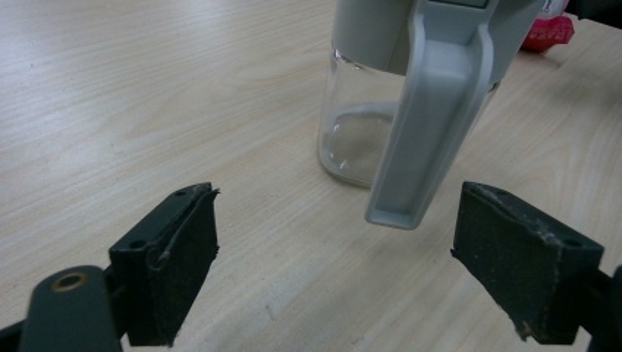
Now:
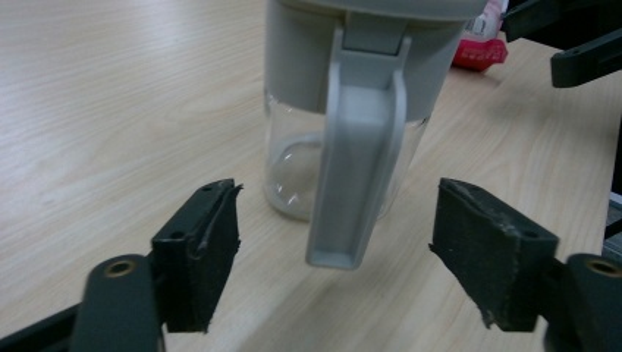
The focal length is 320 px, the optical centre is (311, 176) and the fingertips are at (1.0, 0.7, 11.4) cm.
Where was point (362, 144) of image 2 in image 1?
[441, 98]
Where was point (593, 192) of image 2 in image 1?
out of view
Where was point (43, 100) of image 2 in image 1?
[104, 63]
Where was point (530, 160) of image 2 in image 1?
[592, 144]
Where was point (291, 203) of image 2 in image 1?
[342, 168]
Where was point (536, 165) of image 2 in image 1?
[599, 149]
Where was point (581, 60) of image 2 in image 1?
out of view
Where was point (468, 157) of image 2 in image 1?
[524, 138]
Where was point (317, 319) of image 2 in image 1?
[368, 277]
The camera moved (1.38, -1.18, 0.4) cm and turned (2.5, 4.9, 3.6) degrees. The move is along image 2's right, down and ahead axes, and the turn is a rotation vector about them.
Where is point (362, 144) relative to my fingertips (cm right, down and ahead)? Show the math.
Same point in image 1: (441, 98)
Lens distortion: small
With the camera's turn undone = (441, 98) rotated by (-2.5, -4.9, -3.6) degrees = (405, 108)
Parallax in x = 405 - 362 = 43 px
Pixels from centre = 405 - 311 = 94 px
Depth = (focal length * move right - pixels from centre * move ahead) / parallax = (320 * 1.38 - 94 * 0.4) / 43 = (441.6 - 37.6) / 43 = 404 / 43 = 9.4 cm
Right of the camera = (x - centre x) * depth / focal length = (362 - 311) * 9.4 / 320 = 1.5 cm
Down from the camera = (y - centre y) * depth / focal length = (144 - 176) * 9.4 / 320 = -0.9 cm
Offset = (right, down, depth) - fingertips = (1.5, -0.9, 9.4) - (1.0, 0.7, 11.4) = (0.5, -1.6, -2.0) cm
Would closing now pinch that exact spot? no
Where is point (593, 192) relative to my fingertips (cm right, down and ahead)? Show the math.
Same point in image 1: out of view, so can't triangulate
Estimated depth ≈ 21.2 cm
Right of the camera ≈ 18.9 cm
Down from the camera ≈ 1.1 cm
Offset = (right, down, depth) - fingertips = (18.9, 1.1, 21.2) - (1.0, 0.7, 11.4) = (17.9, 0.4, 9.8) cm
Would closing now pinch that exact spot? no
